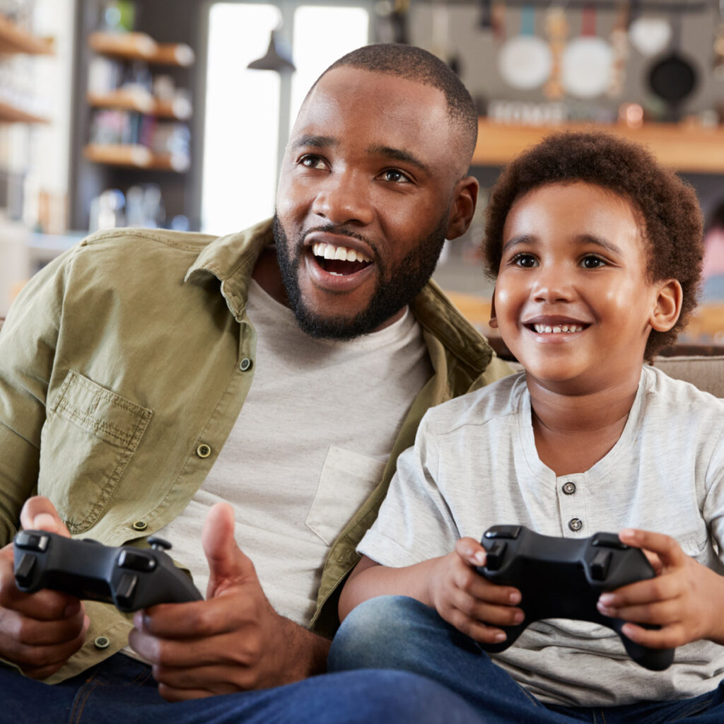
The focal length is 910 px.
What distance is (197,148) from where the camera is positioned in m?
6.63

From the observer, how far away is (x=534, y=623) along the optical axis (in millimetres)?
1077

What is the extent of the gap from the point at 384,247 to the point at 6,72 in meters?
4.10

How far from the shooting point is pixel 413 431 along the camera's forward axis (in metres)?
1.33

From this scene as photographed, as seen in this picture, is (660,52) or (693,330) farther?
(660,52)

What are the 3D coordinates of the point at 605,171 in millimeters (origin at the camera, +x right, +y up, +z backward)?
(318, 249, -1184)

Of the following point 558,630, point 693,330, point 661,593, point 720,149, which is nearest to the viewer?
point 661,593

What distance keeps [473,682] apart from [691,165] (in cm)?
566

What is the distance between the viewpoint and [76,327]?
1261 mm

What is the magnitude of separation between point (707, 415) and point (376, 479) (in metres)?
0.46

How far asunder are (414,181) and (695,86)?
533 cm

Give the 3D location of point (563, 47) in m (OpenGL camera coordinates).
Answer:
(1.31, 2.06, -5.93)

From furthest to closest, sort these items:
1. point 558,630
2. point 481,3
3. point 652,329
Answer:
point 481,3 → point 652,329 → point 558,630

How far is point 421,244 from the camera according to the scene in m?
1.38

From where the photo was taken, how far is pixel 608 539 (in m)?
0.80

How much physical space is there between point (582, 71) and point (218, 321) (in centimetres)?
511

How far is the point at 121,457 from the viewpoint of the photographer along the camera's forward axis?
123 cm

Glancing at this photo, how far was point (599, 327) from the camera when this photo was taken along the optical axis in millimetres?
1128

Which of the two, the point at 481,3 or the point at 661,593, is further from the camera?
the point at 481,3

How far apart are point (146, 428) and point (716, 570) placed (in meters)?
0.75

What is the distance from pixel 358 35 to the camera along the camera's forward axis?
21.8 ft

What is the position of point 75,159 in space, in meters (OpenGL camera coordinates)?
(-1.93, 1.36, -6.10)

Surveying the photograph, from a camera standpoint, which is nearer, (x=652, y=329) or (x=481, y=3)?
(x=652, y=329)
